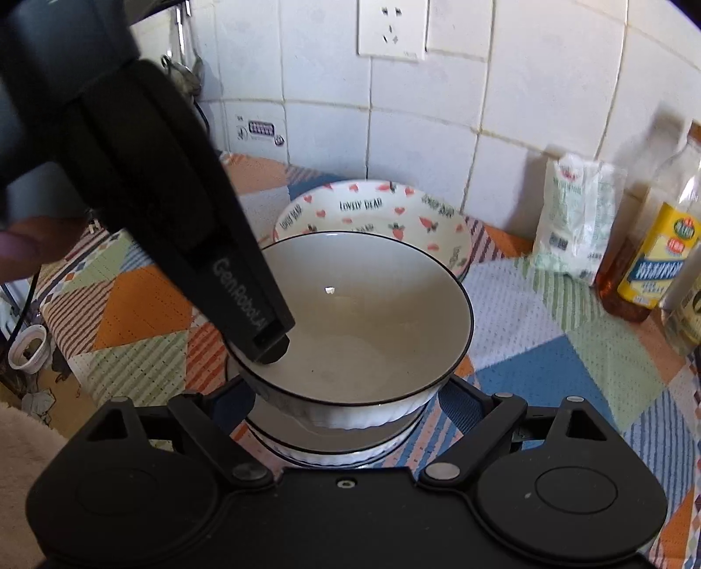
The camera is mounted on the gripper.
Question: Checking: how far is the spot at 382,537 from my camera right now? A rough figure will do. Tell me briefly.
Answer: The spot at 382,537 has a depth from the camera of 4 centimeters.

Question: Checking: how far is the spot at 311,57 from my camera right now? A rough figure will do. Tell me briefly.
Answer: The spot at 311,57 has a depth from the camera of 37 centimeters.

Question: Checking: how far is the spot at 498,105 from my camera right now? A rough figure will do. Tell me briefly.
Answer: The spot at 498,105 has a depth from the camera of 30 centimeters.

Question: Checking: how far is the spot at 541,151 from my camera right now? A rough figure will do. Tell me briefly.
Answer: The spot at 541,151 has a depth from the camera of 31 centimeters.

